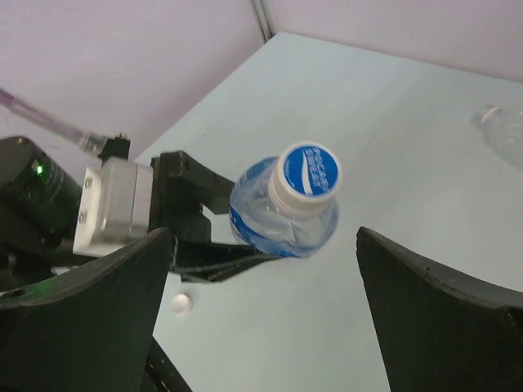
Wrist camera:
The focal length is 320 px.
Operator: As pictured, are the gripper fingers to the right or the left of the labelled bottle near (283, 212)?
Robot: left
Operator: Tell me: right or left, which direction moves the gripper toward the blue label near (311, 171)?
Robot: right
